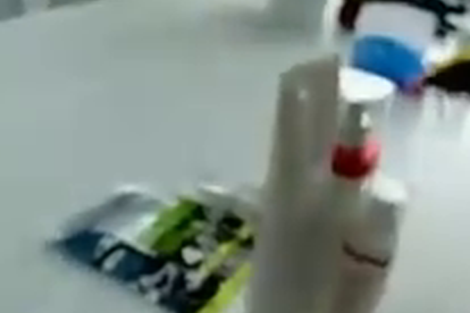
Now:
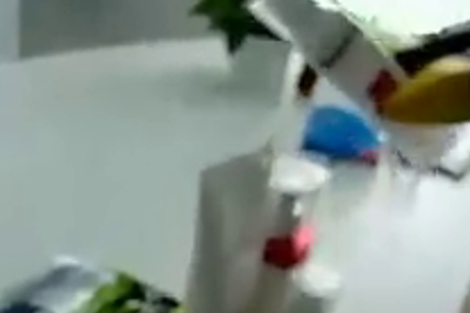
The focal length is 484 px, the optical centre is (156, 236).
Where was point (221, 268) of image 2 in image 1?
[292, 178]
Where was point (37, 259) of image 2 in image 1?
[96, 190]
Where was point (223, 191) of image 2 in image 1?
[299, 95]
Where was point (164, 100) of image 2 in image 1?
[207, 39]
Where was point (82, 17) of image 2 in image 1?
out of view
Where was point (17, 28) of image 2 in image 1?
out of view
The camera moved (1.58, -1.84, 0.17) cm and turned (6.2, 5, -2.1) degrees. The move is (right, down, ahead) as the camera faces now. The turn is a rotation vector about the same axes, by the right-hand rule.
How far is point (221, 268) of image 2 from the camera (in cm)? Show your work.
In image 1: (292, 178)
Lens distortion: too large to triangulate
Estimated depth ≈ 21.0 cm
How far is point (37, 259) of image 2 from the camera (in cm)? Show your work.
In image 1: (96, 190)
Lens distortion: small
Without the rotation = (96, 190) rotated by (-6.2, -5, 2.1) degrees = (54, 239)
Shift in y = 239 - 259 = -20 px
Pixels from centre = 239 - 236 = 3 px
Depth = (focal length * move down - pixels from centre * move ahead) / shift = (484 * (-1.84) - 3 * 0.17) / (-20) = (-890.56 - 0.51) / (-20) = -891.07 / (-20) = 44.6 cm
